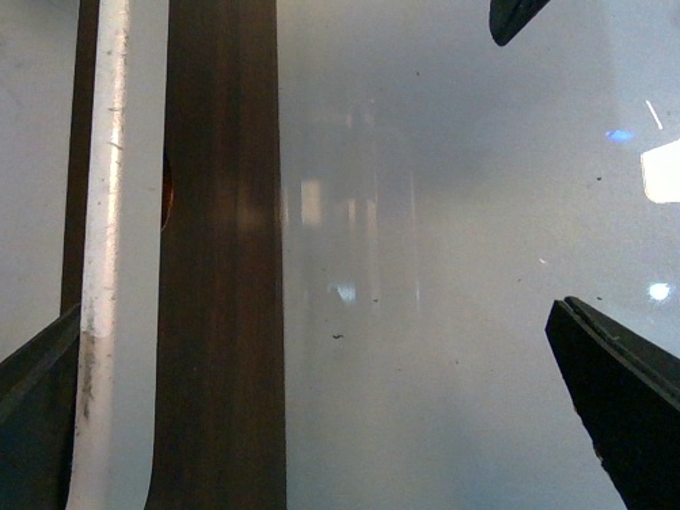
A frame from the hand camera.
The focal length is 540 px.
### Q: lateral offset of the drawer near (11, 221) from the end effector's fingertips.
The horizontal offset in the image from the tool tip to the drawer near (11, 221) is 60 millimeters to the left.

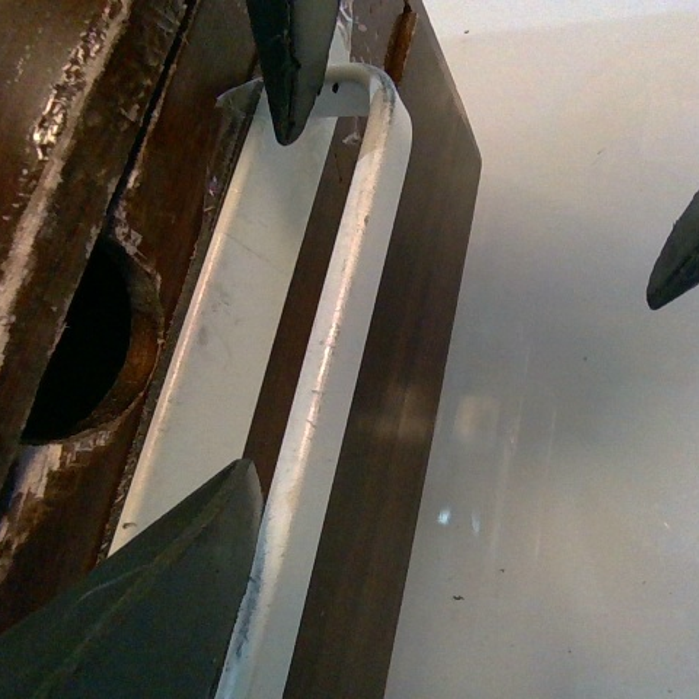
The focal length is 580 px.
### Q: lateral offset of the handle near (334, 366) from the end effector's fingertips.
The horizontal offset in the image from the tool tip to the handle near (334, 366) is 30 millimeters to the left.

